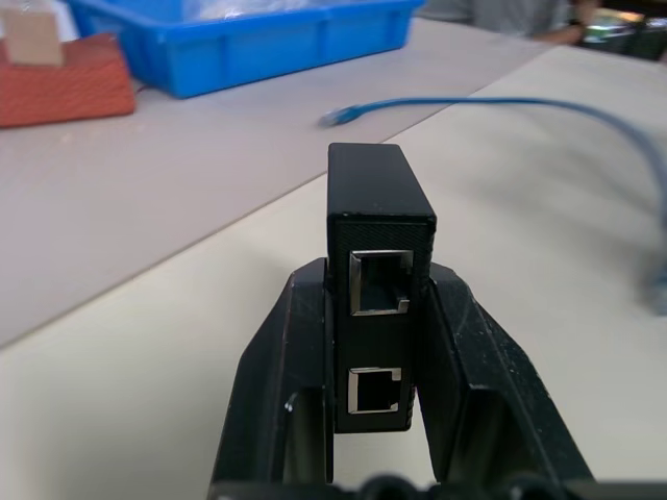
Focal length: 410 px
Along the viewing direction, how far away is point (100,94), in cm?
around 29.2 cm
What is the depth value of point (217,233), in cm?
around 20.5 cm
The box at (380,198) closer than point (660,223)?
yep
